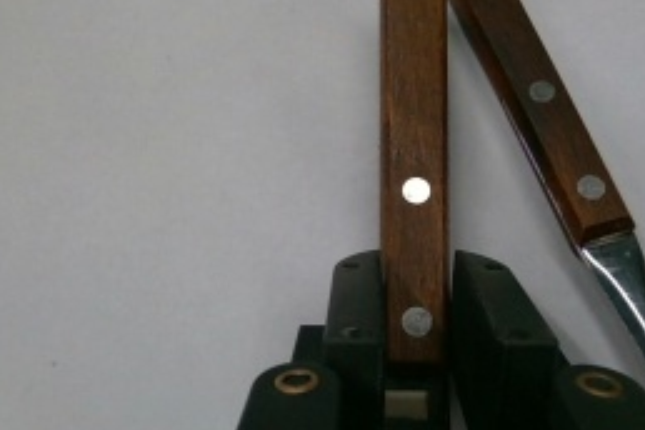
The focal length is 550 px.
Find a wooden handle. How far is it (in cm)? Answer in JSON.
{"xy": [488, 11], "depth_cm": 12.8}
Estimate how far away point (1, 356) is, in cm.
11.9
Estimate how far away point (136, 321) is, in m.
0.120
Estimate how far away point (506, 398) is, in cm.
7.0
